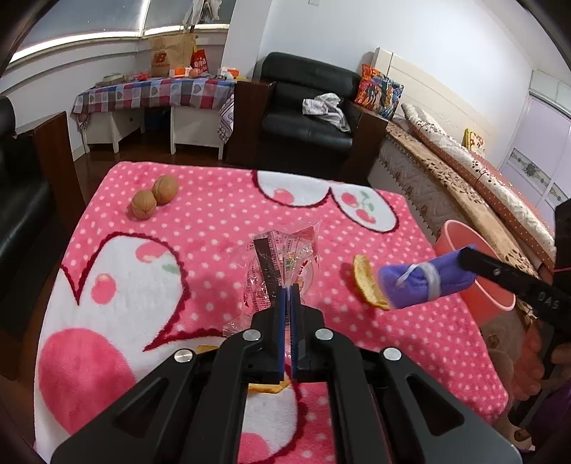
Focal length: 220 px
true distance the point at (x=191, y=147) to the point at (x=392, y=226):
1511 millimeters
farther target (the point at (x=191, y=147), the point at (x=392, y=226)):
the point at (x=191, y=147)
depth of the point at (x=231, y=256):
219 millimeters
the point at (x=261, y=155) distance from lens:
1259 millimeters
